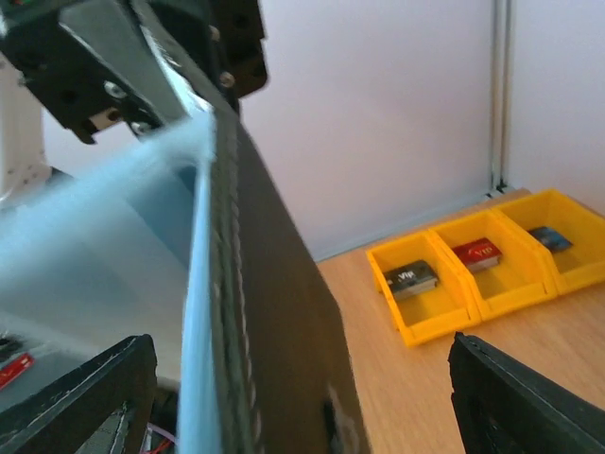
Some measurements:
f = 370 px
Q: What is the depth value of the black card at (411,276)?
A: 660 millimeters
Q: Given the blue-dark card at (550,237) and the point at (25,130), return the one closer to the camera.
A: the point at (25,130)
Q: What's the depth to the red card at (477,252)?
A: 665 millimeters
